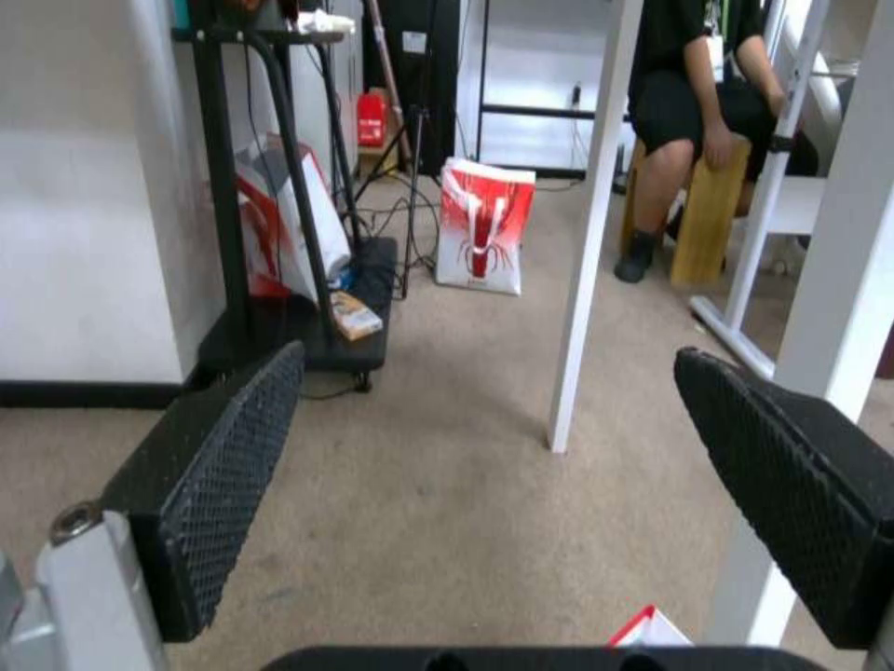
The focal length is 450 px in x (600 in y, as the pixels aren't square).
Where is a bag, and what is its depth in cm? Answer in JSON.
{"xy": [485, 201], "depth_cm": 142.0}
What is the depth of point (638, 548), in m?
0.759
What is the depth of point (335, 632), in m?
0.623
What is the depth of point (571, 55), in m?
2.653
